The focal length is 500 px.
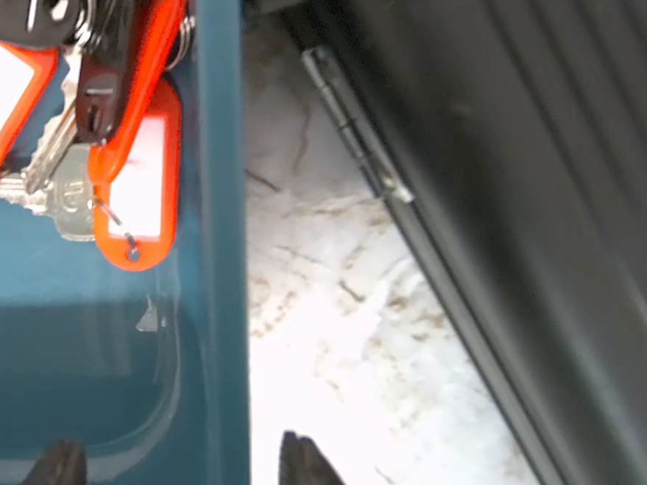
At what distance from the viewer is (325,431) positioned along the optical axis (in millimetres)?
157

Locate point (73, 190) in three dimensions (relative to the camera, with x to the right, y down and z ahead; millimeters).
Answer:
(-69, -13, 125)

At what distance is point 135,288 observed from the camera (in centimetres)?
13.7

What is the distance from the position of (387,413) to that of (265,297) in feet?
0.156

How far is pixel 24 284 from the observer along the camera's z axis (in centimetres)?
13.1

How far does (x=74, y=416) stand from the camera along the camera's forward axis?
143 mm

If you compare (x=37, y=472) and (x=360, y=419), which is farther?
(x=360, y=419)

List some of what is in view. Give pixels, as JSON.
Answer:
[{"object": "storage box", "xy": [221, 201]}]

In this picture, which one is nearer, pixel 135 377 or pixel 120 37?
pixel 120 37

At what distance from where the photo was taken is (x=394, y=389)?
0.515ft

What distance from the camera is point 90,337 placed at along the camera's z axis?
0.454 ft

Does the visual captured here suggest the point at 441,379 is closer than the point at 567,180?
No

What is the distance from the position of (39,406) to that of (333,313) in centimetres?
9.3

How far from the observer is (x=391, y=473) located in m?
0.164

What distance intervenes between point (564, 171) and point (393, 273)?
70mm

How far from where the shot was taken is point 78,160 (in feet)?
0.405

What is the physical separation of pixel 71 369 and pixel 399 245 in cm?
10.1

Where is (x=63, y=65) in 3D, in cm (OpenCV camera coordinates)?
(-6.8, -4.4, 11.6)
